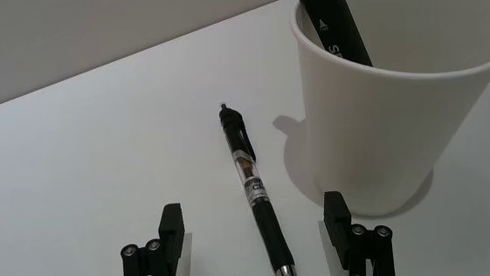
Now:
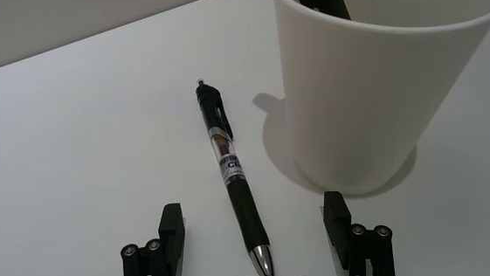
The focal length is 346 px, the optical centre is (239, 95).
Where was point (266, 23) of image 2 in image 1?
[284, 44]
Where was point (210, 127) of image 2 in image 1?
[234, 150]
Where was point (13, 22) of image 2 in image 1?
[47, 49]
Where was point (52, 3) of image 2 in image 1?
[83, 31]
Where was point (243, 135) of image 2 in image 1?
[264, 156]
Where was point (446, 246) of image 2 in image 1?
[464, 267]
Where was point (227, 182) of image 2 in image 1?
[252, 204]
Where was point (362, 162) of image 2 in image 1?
[380, 187]
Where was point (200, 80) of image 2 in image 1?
[223, 104]
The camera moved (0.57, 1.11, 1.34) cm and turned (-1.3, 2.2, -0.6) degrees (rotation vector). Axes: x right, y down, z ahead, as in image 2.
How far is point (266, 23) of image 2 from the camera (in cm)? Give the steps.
In image 1: (284, 44)
Lens distortion: small
Without the rotation = (284, 44) rotated by (1.3, -2.2, 0.6) degrees = (271, 37)
Disparity in y = 37 − 23 = 14 px
Pixels from centre = 37 − 95 = -58 px
Depth = (focal length × move down − pixels from centre × move ahead) / disparity = (346 × 1.11 − (-58) × 1.34) / 14 = (384.06 − (-77.72)) / 14 = 461.78 / 14 = 33.0 cm
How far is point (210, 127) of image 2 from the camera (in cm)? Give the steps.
In image 1: (234, 150)
Lens distortion: small
Without the rotation = (234, 150) rotated by (1.3, -2.2, 0.6) degrees = (220, 142)
Disparity in y = 142 − 127 = 15 px
Pixels from centre = 142 − 95 = 47 px
Depth = (focal length × move down − pixels from centre × move ahead) / disparity = (346 × 1.11 − 47 × 1.34) / 15 = (384.06 − 62.98) / 15 = 321.08 / 15 = 21.4 cm
